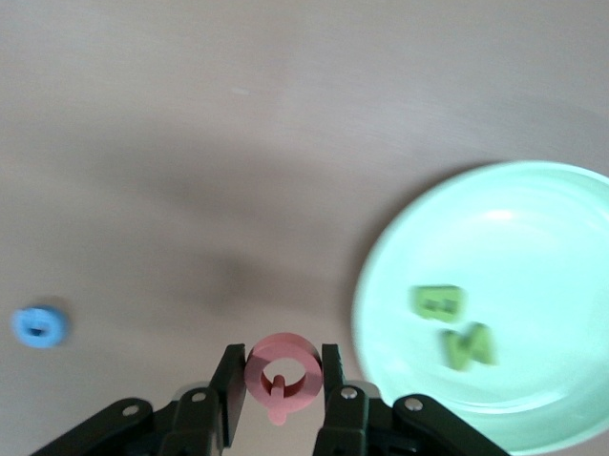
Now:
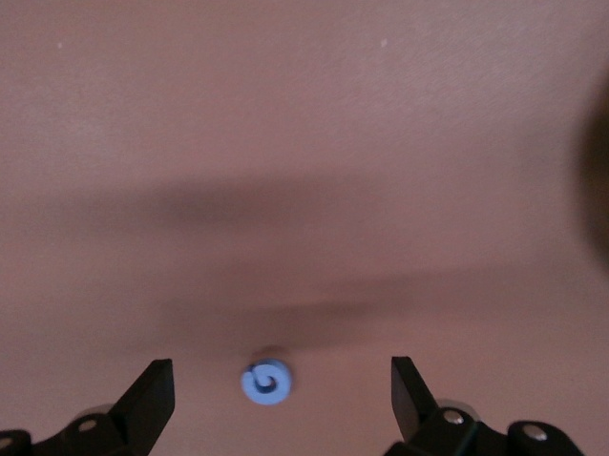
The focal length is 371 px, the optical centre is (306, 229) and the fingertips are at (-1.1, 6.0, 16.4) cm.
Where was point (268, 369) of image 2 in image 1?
[45, 315]
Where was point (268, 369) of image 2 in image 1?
[45, 315]
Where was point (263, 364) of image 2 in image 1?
[42, 310]
